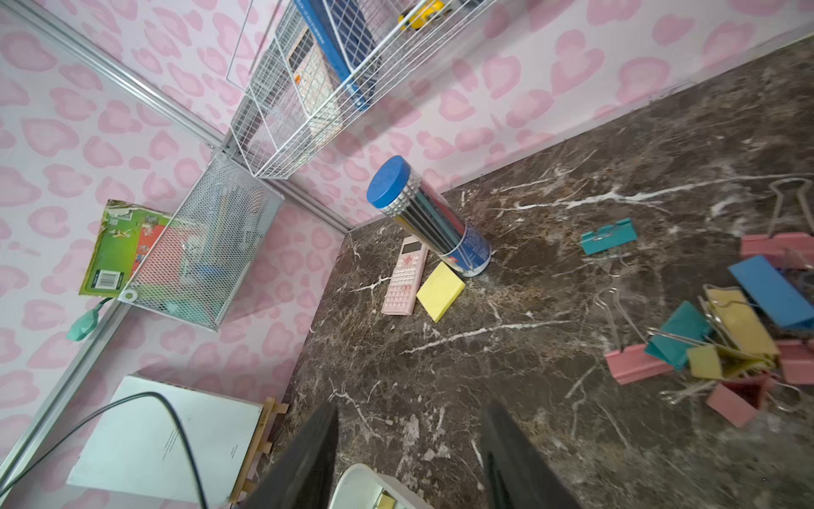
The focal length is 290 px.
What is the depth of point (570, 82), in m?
0.41
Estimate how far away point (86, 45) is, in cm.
58.4
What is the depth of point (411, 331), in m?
0.50
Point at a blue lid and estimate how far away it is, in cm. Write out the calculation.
Location: (391, 177)
Edge pixels: (372, 204), (405, 160)
Size in the image = sqrt((405 - 372)**2 + (204 - 160)**2) = 55 px
True size ~ 6.3 cm
Depth = focal length * true size / size in the image = 290 * 6.3 / 55 = 33.2 cm
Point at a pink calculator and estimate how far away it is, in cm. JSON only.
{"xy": [405, 280], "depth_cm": 55.4}
